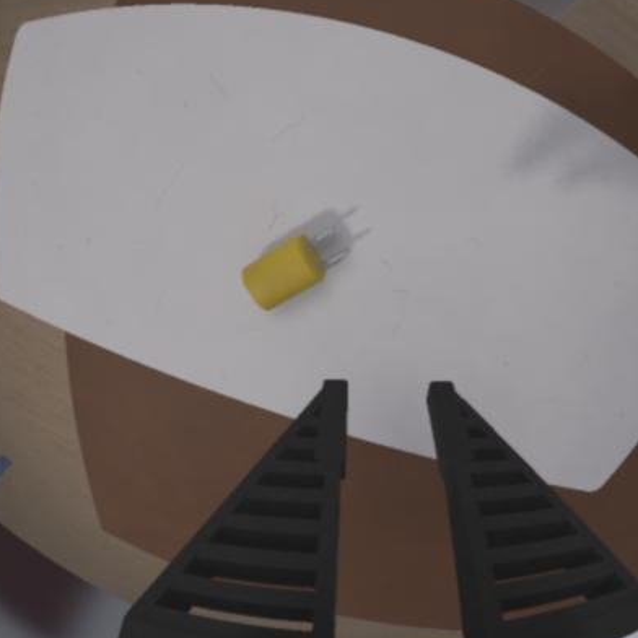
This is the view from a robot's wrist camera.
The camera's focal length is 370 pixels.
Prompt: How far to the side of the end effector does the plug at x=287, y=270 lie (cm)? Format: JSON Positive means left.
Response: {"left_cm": 4.1}

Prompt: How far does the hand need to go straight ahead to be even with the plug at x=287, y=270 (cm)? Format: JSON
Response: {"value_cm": 8.2}

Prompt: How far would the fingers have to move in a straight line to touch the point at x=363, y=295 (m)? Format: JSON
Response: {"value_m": 0.103}

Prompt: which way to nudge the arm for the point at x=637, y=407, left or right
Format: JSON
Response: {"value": "right"}

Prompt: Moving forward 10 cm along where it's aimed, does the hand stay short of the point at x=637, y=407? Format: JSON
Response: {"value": false}

